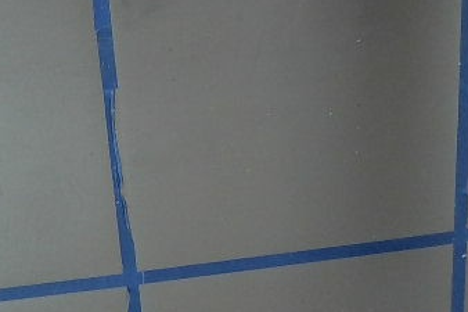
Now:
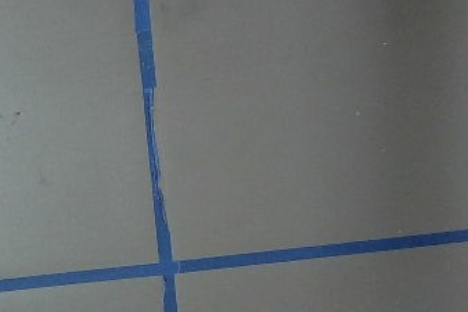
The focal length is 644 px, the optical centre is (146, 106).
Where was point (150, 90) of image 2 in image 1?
[111, 92]
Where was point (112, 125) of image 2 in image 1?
[71, 129]
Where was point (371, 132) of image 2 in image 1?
[344, 134]
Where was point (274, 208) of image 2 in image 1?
[244, 215]
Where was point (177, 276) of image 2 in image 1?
[142, 287]
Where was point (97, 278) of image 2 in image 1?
[57, 291]
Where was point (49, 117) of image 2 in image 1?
[2, 121]
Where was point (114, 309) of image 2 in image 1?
out of view
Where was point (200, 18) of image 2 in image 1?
[163, 14]
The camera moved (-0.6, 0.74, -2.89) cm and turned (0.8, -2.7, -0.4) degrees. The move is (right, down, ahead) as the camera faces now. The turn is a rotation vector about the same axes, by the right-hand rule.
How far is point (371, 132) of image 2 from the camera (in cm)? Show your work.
Match in image 1: (344, 134)
Lens distortion: small
Corrected for the turn = (344, 134) rotated by (-0.8, 2.7, 0.4) degrees = (378, 145)
Shift in y = 145 - 132 = 13 px
Pixels from centre = 145 - 106 = 39 px
Depth = (focal length * move down - pixels from centre * move ahead) / shift = (644 * 0.74 - 39 * (-2.89)) / 13 = (476.56 - (-112.71)) / 13 = 589.27 / 13 = 45.3 cm
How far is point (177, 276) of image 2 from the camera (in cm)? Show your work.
Match in image 1: (142, 287)
Lens distortion: small
Corrected for the turn = (142, 287) rotated by (-0.8, 2.7, 0.4) degrees = (171, 297)
Shift in y = 297 - 276 = 21 px
Pixels from centre = 297 - 106 = 191 px
Depth = (focal length * move down - pixels from centre * move ahead) / shift = (644 * 0.74 - 191 * (-2.89)) / 21 = (476.56 - (-551.99)) / 21 = 1028.55 / 21 = 49.0 cm
